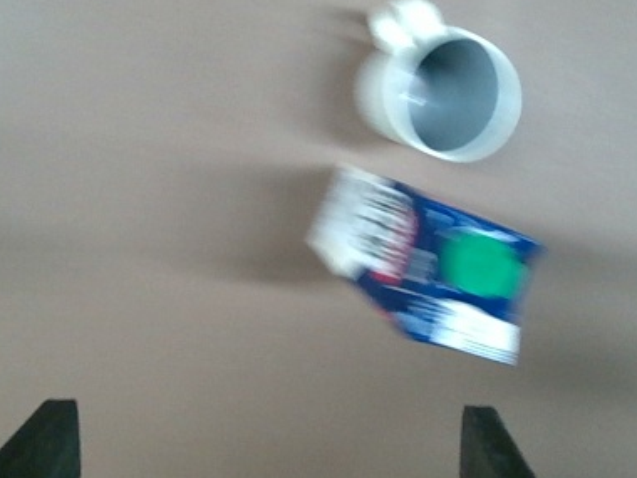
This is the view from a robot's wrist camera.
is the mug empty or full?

it looks empty.

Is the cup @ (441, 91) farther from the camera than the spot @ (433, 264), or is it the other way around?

The cup, it's more distant.

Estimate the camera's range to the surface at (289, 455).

Maybe 54.9 centimetres.

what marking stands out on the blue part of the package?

a bright green round patch

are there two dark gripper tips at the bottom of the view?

yes, one is at the bottom left and the other is toward the bottom right.

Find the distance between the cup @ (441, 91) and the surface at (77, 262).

Close to 31.0 centimetres.

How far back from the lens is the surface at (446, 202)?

Looks like 52.8 centimetres.

